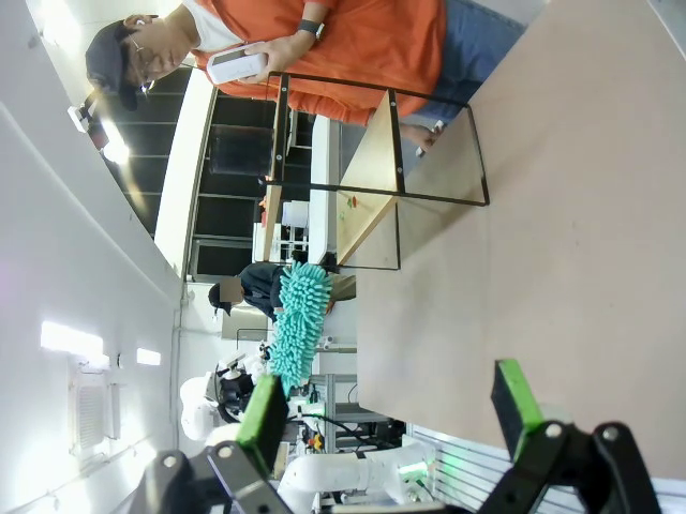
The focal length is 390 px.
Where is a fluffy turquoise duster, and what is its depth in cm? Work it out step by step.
Position in the image: (306, 284)
Edges: (278, 326), (320, 332)
Size in pixels = √((320 − 278)² + (332 − 326)²) = 42 px
Physical size ≈ 8.5 cm
Distance from the camera = focal length × physical size ÷ size in pixels = 390 × 8.5 ÷ 42 = 78.9 cm
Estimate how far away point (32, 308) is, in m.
1.964
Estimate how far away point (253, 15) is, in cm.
65.4
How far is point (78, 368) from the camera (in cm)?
261.1
